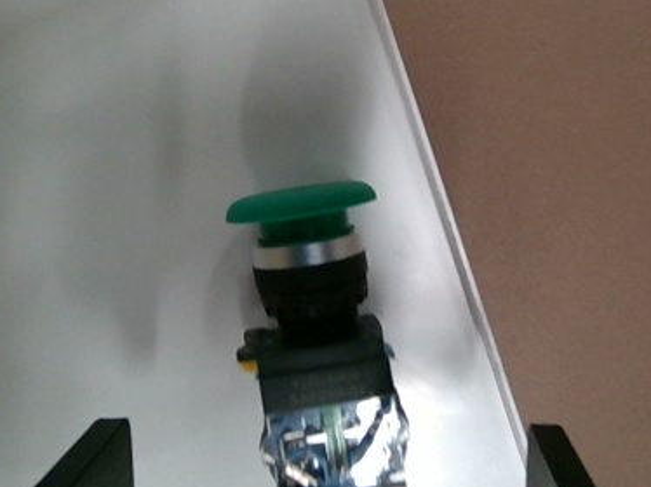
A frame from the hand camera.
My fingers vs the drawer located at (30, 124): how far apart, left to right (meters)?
Left: 0.090 m
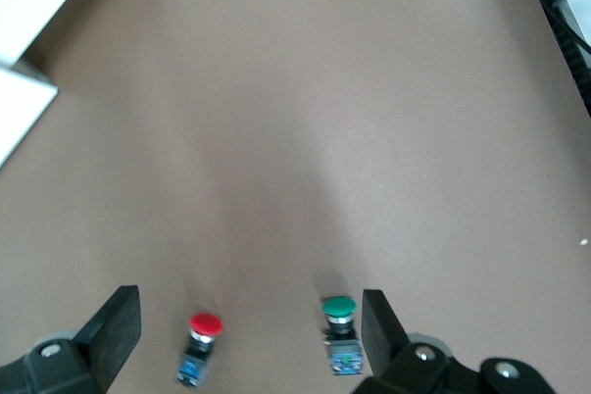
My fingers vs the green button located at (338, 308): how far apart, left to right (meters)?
Right: 0.079 m
